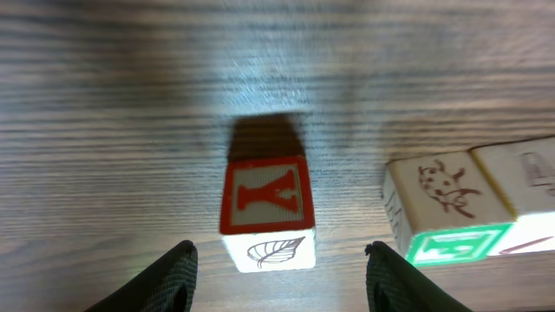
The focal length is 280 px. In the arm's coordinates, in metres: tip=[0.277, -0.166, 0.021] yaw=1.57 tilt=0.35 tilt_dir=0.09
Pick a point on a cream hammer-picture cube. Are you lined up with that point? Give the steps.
Cream hammer-picture cube: pixel (266, 221)
Spot straight below the gripper: (275, 256)
Error right in the image ≈ -0.003 m
Error up in the image ≈ 0.017 m
Image right, in the arm's axes = (cos(yaw), sin(yaw)) = (cos(1.57), sin(1.57)) = (0.001, 1.000)
Image up, in the arm's axes = (-sin(yaw), cos(yaw)) = (-1.000, 0.001)
Move = error right × image right + error up × image up = -0.003 × (0.001, 1.000) + 0.017 × (-1.000, 0.001) = (-0.017, -0.003) m
Target = tip + move = (0.277, -0.166) + (-0.017, -0.003) = (0.260, -0.169) m
Length of the move = √((-0.017)² + (-0.003)²) = 0.017 m
Lined up (within 0.02 m)? 0.017 < 0.02, so yes
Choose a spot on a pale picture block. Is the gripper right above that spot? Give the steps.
Pale picture block: pixel (449, 217)
Spot straight below the gripper: (275, 256)
Error right in the image ≈ 0.055 m
Error up in the image ≈ 0.015 m
Image right, in the arm's axes = (cos(yaw), sin(yaw)) = (cos(1.57), sin(1.57)) = (0.001, 1.000)
Image up, in the arm's axes = (-sin(yaw), cos(yaw)) = (-1.000, 0.001)
Move = error right × image right + error up × image up = 0.055 × (0.001, 1.000) + 0.015 × (-1.000, 0.001) = (-0.015, 0.055) m
Target = tip + move = (0.277, -0.166) + (-0.015, 0.055) = (0.262, -0.111) m
Length of the move = √((-0.015)² + 0.055²) = 0.057 m
Lined up (within 0.02 m)? 0.057 ≥ 0.02, so no
